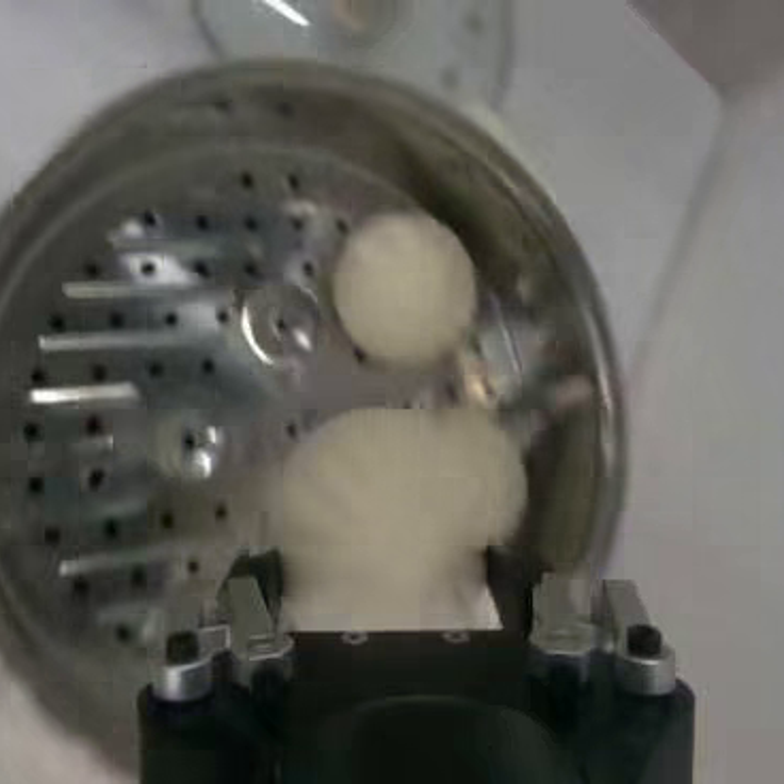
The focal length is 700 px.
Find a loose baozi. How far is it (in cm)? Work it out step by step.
Position in the image: (405, 288)
Opposite edges: (403, 211), (403, 365)
Size in pixels = 365 - 211 = 154 px
Physical size ~ 7.7 cm
Distance from the camera = focal length * physical size / size in pixels = 700 * 7.7 / 154 = 35.0 cm
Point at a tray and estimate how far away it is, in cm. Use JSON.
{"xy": [128, 403], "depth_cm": 31.6}
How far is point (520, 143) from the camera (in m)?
0.60
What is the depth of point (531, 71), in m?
0.61
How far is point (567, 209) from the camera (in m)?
0.62
